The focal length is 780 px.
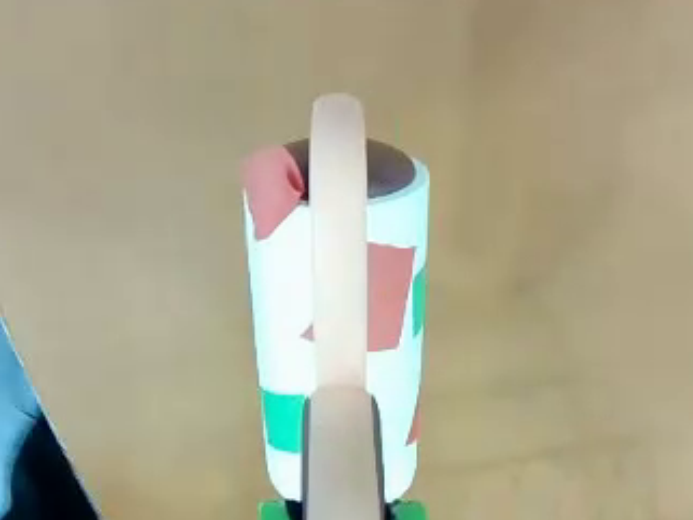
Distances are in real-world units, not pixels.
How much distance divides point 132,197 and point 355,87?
4.32 inches

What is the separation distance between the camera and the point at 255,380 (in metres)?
0.356

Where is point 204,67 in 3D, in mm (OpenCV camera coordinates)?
(-57, -78, 306)

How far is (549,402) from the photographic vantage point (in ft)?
1.089

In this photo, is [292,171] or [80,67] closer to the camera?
[292,171]

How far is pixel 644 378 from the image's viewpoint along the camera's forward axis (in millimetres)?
318

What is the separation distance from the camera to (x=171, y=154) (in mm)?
323

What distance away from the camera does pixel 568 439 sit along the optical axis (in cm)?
33.7

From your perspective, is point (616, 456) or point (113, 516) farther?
point (113, 516)

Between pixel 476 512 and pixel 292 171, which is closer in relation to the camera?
pixel 292 171

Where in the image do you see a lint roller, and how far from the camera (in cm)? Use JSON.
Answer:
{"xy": [337, 307], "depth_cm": 16.2}

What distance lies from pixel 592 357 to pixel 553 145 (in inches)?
3.68

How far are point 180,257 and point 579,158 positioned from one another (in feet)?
0.572

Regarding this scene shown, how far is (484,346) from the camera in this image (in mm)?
328

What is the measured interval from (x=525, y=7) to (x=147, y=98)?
155 mm

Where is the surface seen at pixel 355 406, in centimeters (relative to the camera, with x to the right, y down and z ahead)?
(0.2, 2.9, 15.2)

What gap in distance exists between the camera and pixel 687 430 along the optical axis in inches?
12.72

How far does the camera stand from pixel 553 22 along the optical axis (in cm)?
27.4
